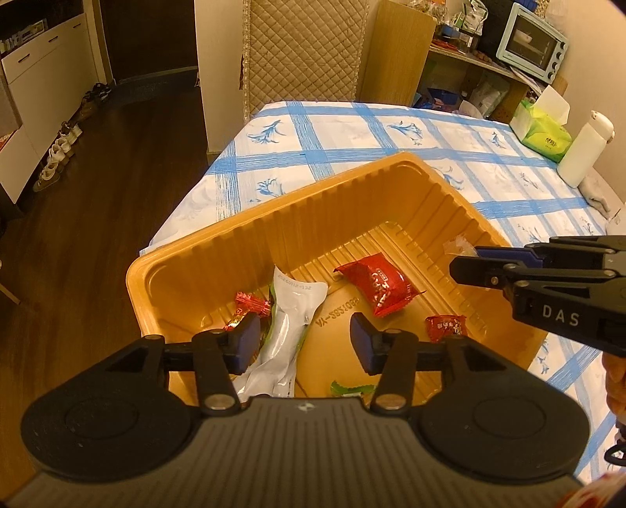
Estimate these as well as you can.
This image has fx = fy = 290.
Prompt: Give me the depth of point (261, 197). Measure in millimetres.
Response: ~301 mm.

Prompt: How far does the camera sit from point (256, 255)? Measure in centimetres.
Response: ~22.0 cm.

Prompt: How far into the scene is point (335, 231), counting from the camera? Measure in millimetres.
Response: ~258 mm.

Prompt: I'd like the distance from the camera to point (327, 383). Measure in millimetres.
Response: ~200 mm.

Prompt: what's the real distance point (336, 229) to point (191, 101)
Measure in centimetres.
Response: ~209.9 cm.

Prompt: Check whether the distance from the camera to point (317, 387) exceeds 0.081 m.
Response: Yes.

